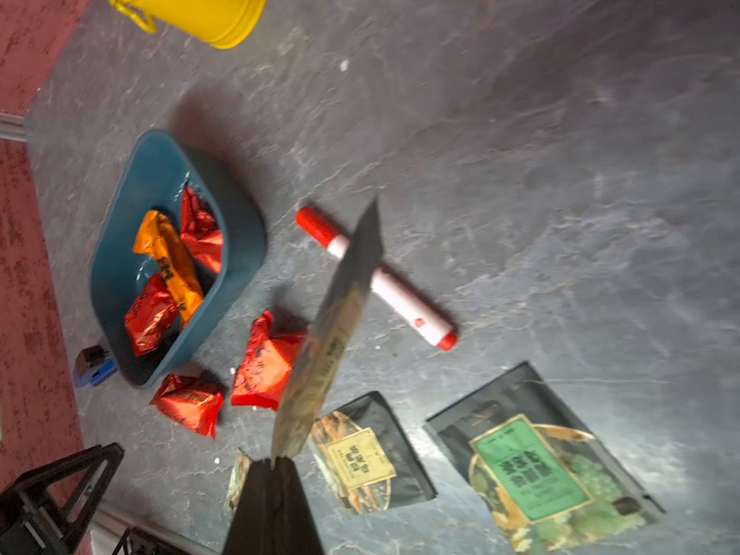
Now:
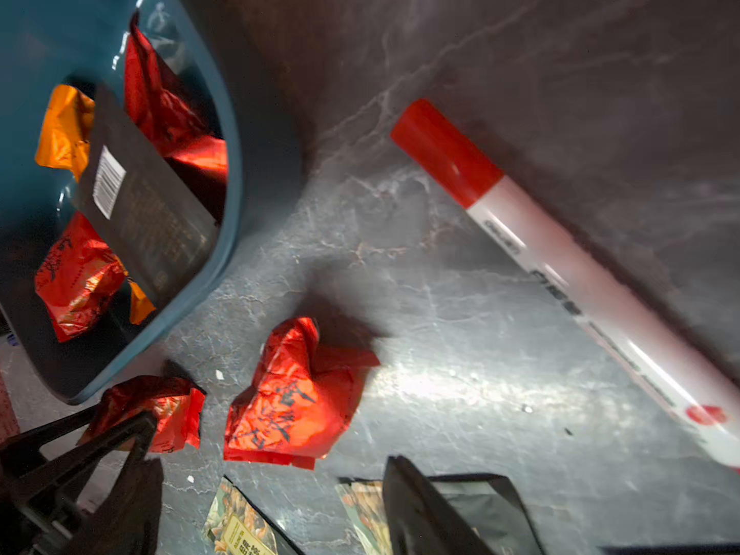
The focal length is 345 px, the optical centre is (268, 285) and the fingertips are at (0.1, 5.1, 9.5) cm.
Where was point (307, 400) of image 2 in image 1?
[268, 352]
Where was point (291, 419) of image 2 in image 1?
[262, 366]
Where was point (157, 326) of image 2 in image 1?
[187, 330]
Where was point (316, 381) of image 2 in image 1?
[272, 341]
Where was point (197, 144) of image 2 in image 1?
[214, 233]
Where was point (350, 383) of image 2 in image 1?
[291, 344]
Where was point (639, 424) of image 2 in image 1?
[418, 342]
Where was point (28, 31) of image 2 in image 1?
[137, 185]
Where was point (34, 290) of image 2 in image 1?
[124, 325]
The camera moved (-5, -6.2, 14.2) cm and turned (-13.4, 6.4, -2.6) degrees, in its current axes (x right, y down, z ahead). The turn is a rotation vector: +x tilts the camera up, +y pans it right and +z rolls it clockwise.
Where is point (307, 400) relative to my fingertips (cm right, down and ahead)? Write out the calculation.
In image 1: (268, 352)
Lens distortion: small
Without the rotation = (268, 352) rotated by (13.4, -6.4, 2.6) degrees = (228, 270)
Disparity in y = 270 - 400 = -130 px
Pixels from centre = 270 - 285 = -15 px
Depth = (focal length * move down - pixels from centre * move ahead) / disparity = (345 * (-6.2) - (-15) * 14.2) / (-130) = (-2139 - (-213)) / (-130) = -1926 / (-130) = 14.8 cm
Right of the camera ≈ 1.7 cm
Down from the camera ≈ 4.6 cm
From the fingertips = (right, down, depth) - fingertips = (1.7, 4.6, 14.8) - (0.1, 5.1, 9.5) = (1.6, -0.5, 5.3) cm
Between the fingers? no
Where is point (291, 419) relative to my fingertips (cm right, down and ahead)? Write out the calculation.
In image 1: (262, 366)
Lens distortion: small
Without the rotation = (262, 366) rotated by (13.4, -6.4, 2.6) degrees = (222, 283)
Disparity in y = 283 - 419 = -136 px
Pixels from centre = 283 - 285 = -2 px
Depth = (focal length * move down - pixels from centre * move ahead) / disparity = (345 * (-6.2) - (-2) * 14.2) / (-136) = (-2139 - (-28.4)) / (-136) = -2110.6 / (-136) = 15.5 cm
Right of the camera ≈ 1.0 cm
Down from the camera ≈ 5.6 cm
From the fingertips = (right, down, depth) - fingertips = (1.0, 5.6, 15.5) - (0.1, 5.1, 9.5) = (0.9, 0.5, 6.0) cm
Between the fingers? no
